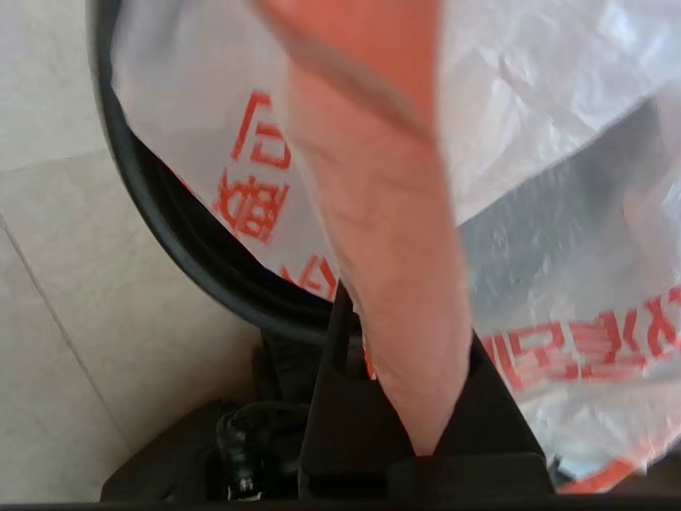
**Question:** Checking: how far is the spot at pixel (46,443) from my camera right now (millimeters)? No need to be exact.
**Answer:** roughly 506 mm

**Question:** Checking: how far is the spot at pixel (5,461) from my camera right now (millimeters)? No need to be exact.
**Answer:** roughly 498 mm

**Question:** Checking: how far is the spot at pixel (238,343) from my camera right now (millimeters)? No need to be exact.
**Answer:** roughly 537 mm

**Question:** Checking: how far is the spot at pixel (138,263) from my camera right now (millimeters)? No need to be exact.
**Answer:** roughly 459 mm

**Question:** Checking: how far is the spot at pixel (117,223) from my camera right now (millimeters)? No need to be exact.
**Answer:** roughly 437 mm

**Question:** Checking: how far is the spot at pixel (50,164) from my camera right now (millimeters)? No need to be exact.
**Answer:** roughly 397 mm

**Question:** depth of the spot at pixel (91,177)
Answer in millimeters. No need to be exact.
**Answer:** roughly 413 mm

